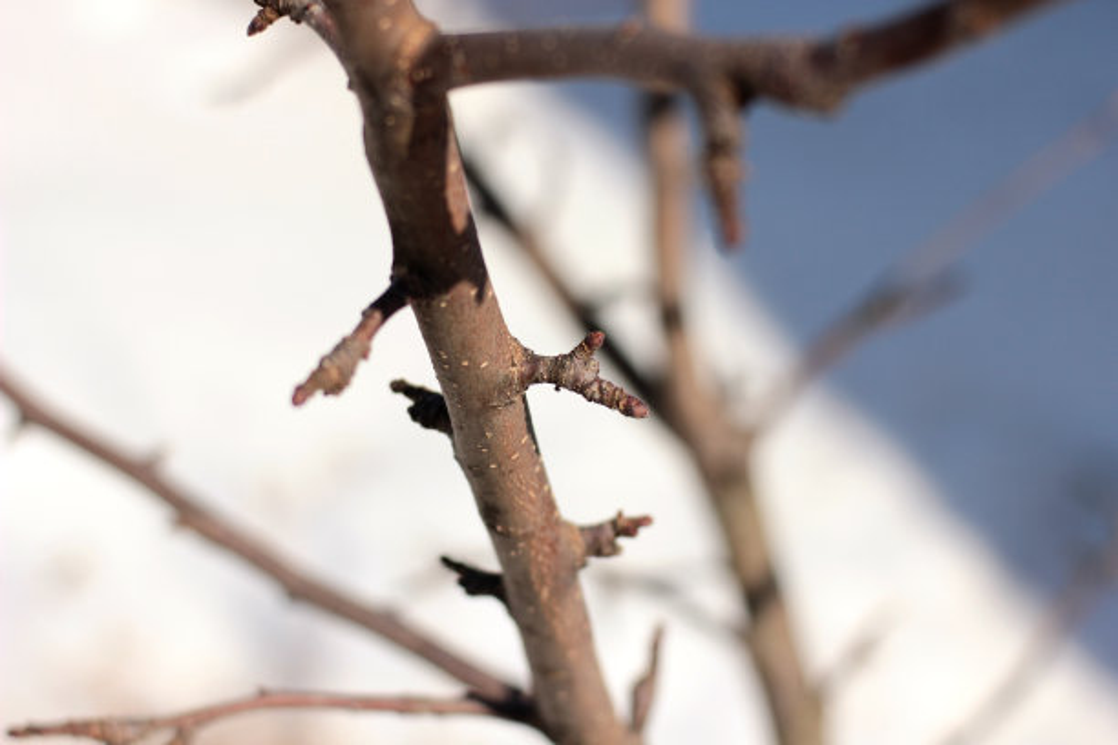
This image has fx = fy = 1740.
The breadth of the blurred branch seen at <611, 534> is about 8 millimeters.
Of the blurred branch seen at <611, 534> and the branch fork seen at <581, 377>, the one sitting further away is the blurred branch.
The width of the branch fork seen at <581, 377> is 13 millimeters.
